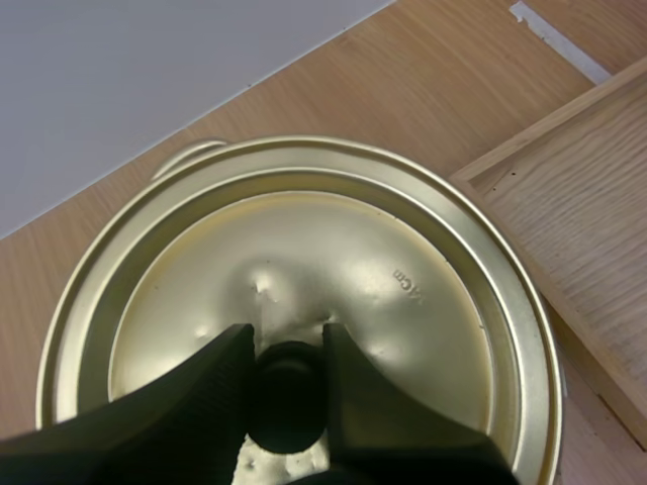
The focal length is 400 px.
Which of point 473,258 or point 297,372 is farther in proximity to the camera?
point 473,258

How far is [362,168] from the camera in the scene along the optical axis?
0.453ft

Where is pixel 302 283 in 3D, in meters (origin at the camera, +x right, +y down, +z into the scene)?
(-0.010, 0.015, 0.140)

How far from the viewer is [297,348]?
0.123 m

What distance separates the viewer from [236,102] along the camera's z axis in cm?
28.6

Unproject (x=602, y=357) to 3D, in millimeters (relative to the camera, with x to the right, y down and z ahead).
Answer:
(124, 53, 178)

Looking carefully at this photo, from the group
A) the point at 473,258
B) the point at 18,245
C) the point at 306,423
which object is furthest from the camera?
the point at 18,245

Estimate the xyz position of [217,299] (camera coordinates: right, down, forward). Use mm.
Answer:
(-40, 21, 140)

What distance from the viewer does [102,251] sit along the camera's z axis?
0.139 m

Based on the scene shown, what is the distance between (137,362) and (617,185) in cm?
25.3

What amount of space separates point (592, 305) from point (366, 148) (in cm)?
15.2

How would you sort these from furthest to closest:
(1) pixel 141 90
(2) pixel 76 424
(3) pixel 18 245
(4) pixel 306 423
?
1. (3) pixel 18 245
2. (1) pixel 141 90
3. (4) pixel 306 423
4. (2) pixel 76 424

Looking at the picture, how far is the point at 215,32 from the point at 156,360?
19.8cm

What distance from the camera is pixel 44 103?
218 millimetres

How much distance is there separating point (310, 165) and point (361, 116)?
0.467 ft

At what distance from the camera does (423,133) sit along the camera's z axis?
0.255 meters

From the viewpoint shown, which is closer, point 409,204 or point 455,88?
point 409,204

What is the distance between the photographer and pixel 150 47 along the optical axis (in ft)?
0.736

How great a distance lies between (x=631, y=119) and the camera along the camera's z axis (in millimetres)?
227

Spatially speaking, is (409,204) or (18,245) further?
(18,245)

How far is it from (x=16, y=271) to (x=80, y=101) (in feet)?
0.425

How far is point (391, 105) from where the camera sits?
265mm

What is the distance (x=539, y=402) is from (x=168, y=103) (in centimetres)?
26.6
